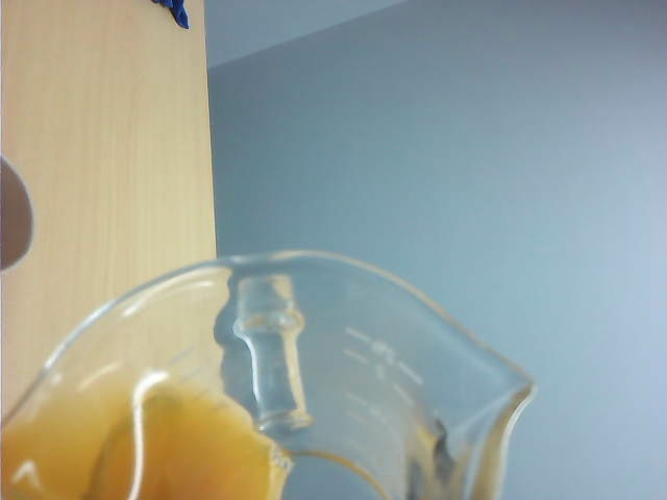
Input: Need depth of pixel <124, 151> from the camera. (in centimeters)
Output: I'd say 50.8 centimeters.
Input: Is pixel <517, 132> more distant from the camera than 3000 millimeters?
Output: Nope.
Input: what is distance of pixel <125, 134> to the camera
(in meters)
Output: Estimated at 0.517 meters.
